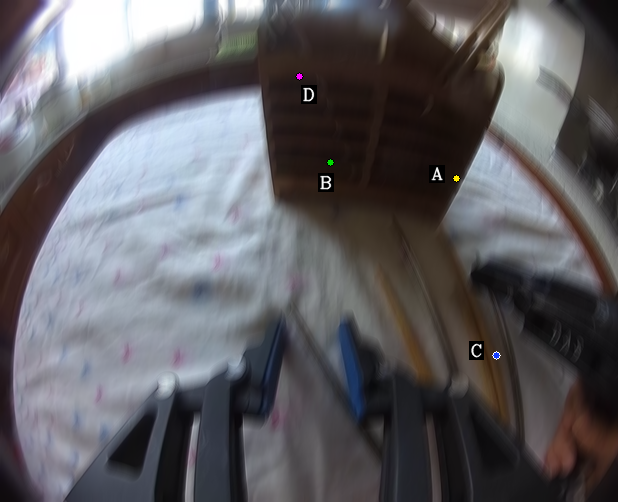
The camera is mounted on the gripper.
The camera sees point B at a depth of 14.9 cm.
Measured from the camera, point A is 14.1 cm away.
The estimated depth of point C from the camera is 11.4 cm.
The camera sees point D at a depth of 10.2 cm.
